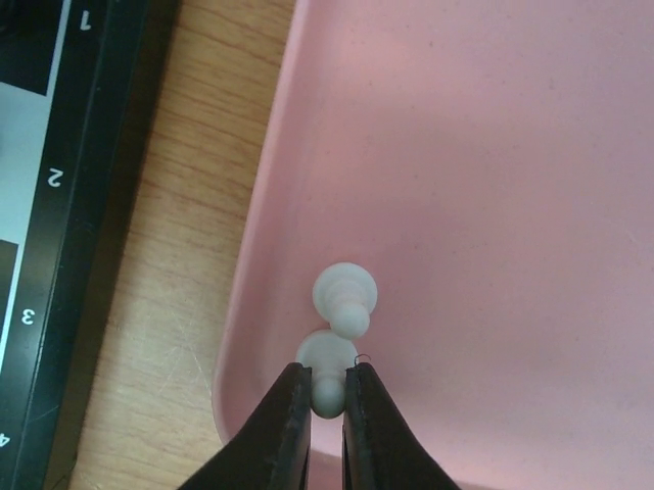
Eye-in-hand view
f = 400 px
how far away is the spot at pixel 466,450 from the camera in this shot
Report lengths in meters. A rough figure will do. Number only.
0.11

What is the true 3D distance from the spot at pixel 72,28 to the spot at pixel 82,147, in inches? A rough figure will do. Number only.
1

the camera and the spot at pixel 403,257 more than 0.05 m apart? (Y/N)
Y

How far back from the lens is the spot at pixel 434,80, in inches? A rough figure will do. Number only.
4

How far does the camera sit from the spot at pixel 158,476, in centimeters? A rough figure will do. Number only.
11

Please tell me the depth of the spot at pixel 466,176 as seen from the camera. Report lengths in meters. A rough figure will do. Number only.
0.10

